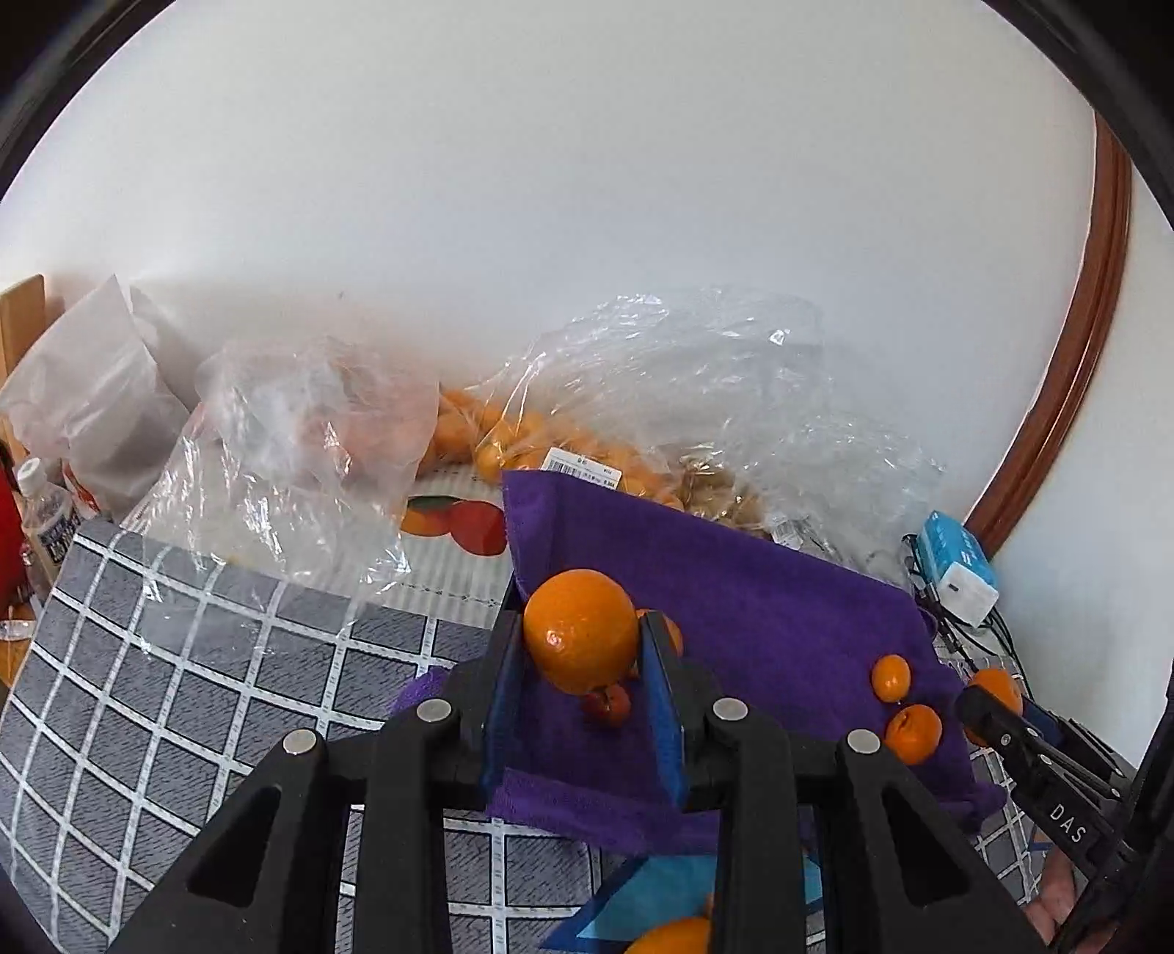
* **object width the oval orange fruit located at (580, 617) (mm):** 28
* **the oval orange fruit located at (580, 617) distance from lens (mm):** 107
